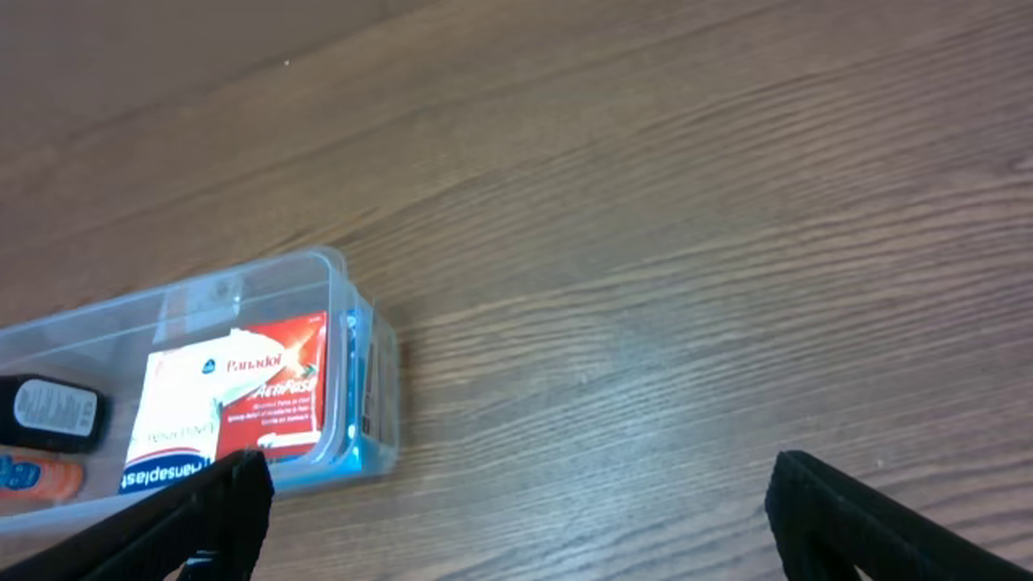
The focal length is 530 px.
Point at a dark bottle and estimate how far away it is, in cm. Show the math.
Location: (52, 410)
Opposite edges: (44, 448), (54, 380)
Size in pixels = √((54 − 44)² + (448 − 380)²) = 69 px
Real size ≈ 5.0 cm
Distance = focal length × real size / size in pixels = 530 × 5.0 / 69 = 38.4 cm
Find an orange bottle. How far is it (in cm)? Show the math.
Location: (41, 478)
Opposite edges: (40, 499), (42, 459)
Size in pixels = √((42 − 40)² + (499 − 459)²) = 40 px
Real size ≈ 3.0 cm
Distance = focal length × real size / size in pixels = 530 × 3.0 / 40 = 39.8 cm
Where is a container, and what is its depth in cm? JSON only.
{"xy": [87, 346], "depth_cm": 38.2}
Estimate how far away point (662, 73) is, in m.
0.441
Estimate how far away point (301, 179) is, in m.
0.494
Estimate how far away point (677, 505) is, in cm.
29.9
